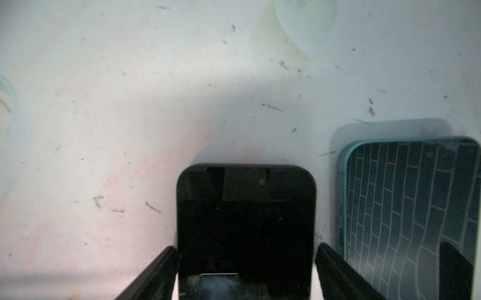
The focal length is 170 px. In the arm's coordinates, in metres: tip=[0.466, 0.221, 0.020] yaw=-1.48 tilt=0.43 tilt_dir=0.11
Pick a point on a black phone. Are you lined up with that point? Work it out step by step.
Black phone: pixel (246, 208)
Where the gripper would land: (242, 253)
Offset right in the image ≈ 0.002 m
Offset up in the image ≈ 0.026 m
Image right, in the arm's axes = (cos(yaw), sin(yaw)) = (cos(-1.48), sin(-1.48)) = (0.091, -0.996)
Image up, in the arm's axes = (-sin(yaw), cos(yaw)) = (0.996, 0.091)
Move = offset right · image right + offset up · image up = 0.002 · (0.091, -0.996) + 0.026 · (0.996, 0.091) = (0.026, 0.000) m
Target = tip + move = (0.466, 0.221) + (0.026, 0.000) = (0.492, 0.221) m
Distance to move = √(0.026² + 0.000²) = 0.026 m
Lined up (within 0.02 m)? 0.026 ≥ 0.02, so no
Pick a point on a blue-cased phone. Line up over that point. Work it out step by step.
Blue-cased phone: pixel (406, 208)
Where the gripper would land: (242, 253)
Offset right in the image ≈ 0.088 m
Offset up in the image ≈ 0.025 m
Image right, in the arm's axes = (cos(yaw), sin(yaw)) = (cos(-1.48), sin(-1.48)) = (0.091, -0.996)
Image up, in the arm's axes = (-sin(yaw), cos(yaw)) = (0.996, 0.091)
Move = offset right · image right + offset up · image up = 0.088 · (0.091, -0.996) + 0.025 · (0.996, 0.091) = (0.033, -0.085) m
Target = tip + move = (0.466, 0.221) + (0.033, -0.085) = (0.499, 0.136) m
Distance to move = √(0.033² + (-0.085)²) = 0.091 m
Already lined up (within 0.02 m)? 0.091 ≥ 0.02, so no
